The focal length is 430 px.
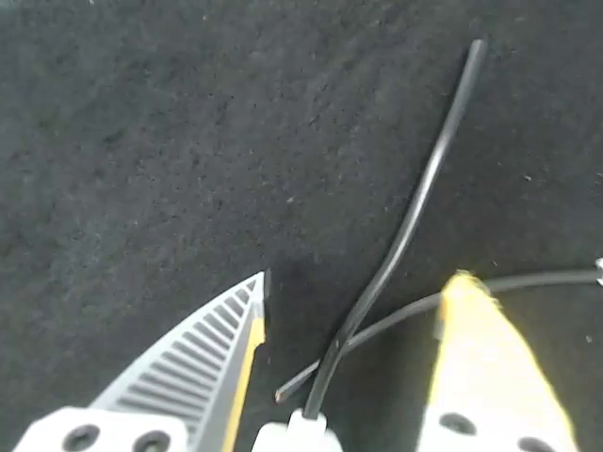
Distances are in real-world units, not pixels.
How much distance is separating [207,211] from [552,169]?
12.5 cm

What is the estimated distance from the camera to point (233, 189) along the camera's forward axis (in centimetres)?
13.7

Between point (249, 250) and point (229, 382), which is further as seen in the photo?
point (249, 250)

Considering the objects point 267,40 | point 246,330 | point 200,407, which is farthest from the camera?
point 267,40

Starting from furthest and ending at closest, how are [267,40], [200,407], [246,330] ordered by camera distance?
1. [267,40]
2. [246,330]
3. [200,407]

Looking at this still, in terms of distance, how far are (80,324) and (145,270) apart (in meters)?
0.026

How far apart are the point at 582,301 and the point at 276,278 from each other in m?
0.122

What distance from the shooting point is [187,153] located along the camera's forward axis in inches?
5.24

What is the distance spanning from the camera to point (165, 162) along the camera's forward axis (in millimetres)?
132

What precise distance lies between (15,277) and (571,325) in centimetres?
19.8

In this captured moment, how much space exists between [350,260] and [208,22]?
8.8 cm

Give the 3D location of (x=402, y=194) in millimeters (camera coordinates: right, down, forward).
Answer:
(38, -9, 148)

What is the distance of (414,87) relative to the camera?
144 millimetres

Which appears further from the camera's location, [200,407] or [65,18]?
[65,18]

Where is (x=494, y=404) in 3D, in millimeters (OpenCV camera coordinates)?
(38, 34, 80)

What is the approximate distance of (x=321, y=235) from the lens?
144mm

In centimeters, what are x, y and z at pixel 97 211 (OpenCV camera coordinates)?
(-5.9, -0.3, 13.1)

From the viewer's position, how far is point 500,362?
9.2 cm

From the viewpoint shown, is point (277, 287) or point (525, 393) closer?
point (525, 393)

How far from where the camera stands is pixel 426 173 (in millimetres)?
148

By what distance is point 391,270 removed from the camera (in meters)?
0.150

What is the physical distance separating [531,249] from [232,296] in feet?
0.379

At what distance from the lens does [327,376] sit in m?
0.151
